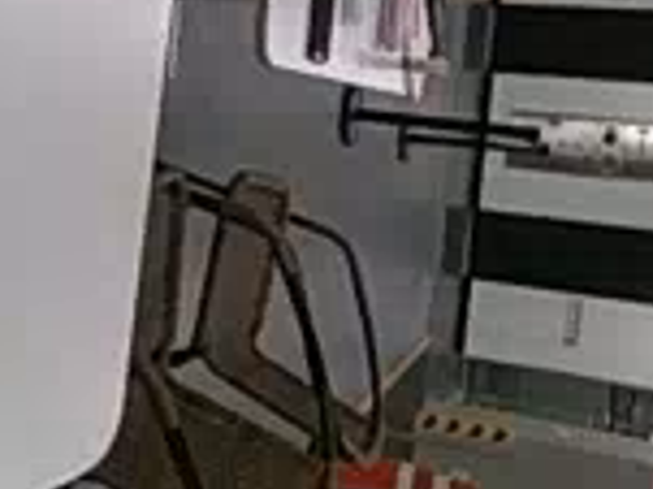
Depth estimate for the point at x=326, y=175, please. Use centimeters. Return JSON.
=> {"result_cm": 449.2}
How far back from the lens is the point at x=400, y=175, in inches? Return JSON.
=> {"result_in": 255.5}
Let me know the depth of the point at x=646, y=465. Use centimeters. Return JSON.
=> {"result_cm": 765.6}
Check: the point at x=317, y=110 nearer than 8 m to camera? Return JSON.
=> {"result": true}
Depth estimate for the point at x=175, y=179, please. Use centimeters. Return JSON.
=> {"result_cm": 156.7}
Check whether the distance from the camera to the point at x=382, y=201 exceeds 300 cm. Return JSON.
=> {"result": true}
